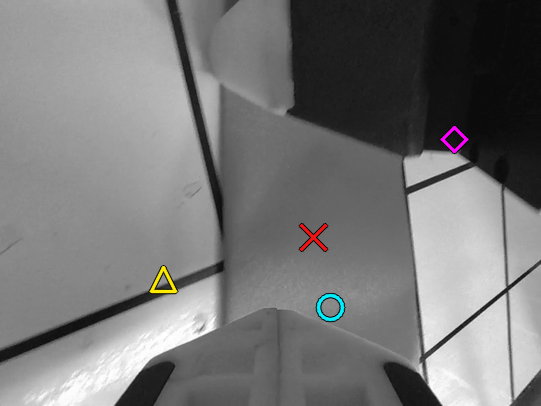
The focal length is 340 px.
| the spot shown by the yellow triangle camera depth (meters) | 0.11 |
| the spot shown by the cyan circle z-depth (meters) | 0.15 |
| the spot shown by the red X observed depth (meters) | 0.14 |
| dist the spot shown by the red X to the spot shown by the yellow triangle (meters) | 0.06 |
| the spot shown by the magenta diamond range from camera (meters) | 0.09 |
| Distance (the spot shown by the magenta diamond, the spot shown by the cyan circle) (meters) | 0.09 |
